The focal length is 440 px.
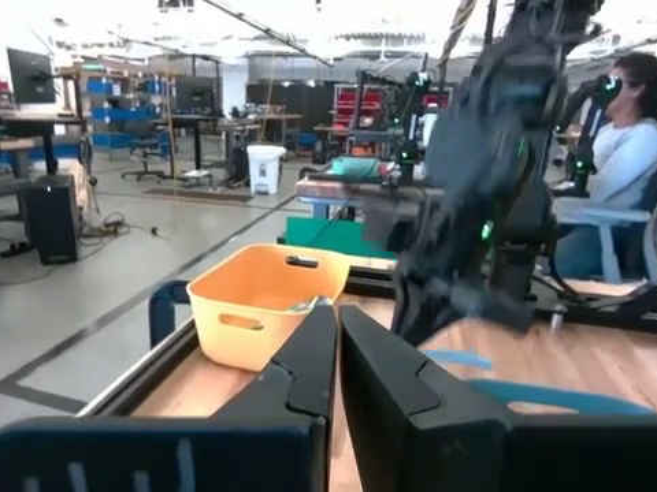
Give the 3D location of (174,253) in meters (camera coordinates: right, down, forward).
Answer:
(-1.209, 0.059, 3.396)

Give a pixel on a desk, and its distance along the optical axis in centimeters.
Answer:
(643, 358), 52.8 centimeters

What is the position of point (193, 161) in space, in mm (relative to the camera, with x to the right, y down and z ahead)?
(-1786, -1111, 5752)

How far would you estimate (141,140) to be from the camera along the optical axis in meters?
5.387

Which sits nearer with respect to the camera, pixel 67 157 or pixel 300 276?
pixel 300 276

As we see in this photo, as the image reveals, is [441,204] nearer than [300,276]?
Yes

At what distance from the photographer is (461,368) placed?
0.486 metres

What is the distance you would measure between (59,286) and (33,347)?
31.18 inches

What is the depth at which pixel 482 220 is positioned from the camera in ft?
1.057

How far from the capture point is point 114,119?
17.030 ft

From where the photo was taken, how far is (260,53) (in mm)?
5207

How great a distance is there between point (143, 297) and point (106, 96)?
11.516 ft

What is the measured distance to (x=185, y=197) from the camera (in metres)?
5.183

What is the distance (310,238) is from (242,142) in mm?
4179

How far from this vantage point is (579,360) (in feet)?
1.692

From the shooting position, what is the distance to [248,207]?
16.291 feet

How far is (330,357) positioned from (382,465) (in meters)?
0.019

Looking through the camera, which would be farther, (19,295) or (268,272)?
(19,295)
